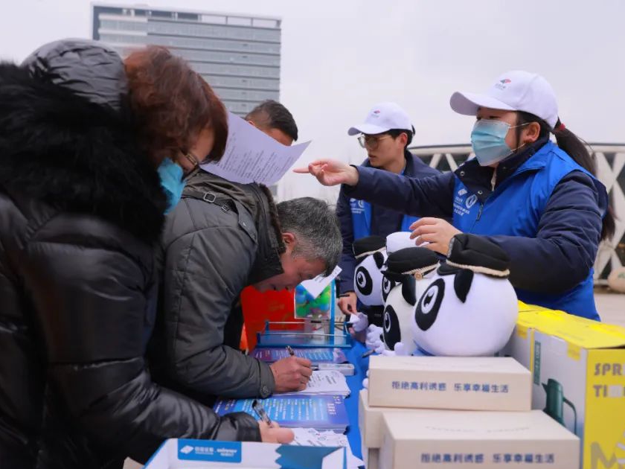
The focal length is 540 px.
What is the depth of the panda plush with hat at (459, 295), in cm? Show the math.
Edge pixels: (465, 233), (465, 356)
Real size: about 27.0 cm
Size in the image = 356 - 233 = 123 px
Depth = focal length * real size / size in the image = 540 * 27.0 / 123 = 118.5 cm
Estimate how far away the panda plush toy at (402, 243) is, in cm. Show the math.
Edge pixels: (385, 248), (415, 240)
Real size: about 11.6 cm
Size in the image = sqrt((415 - 385)^2 + (248 - 240)^2) = 31 px
Depth = focal length * real size / size in the image = 540 * 11.6 / 31 = 202.1 cm
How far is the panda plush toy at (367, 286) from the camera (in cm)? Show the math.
Edge pixels: (370, 235), (371, 323)
Real size: about 37.2 cm
Size in the image = sqrt((371 - 370)^2 + (323 - 235)^2) = 88 px
Depth = focal length * real size / size in the image = 540 * 37.2 / 88 = 228.3 cm
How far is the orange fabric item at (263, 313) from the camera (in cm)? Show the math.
Edge pixels: (250, 286), (250, 350)
Real size: about 29.3 cm
Size in the image = 350 - 286 = 64 px
Depth = focal length * real size / size in the image = 540 * 29.3 / 64 = 247.2 cm
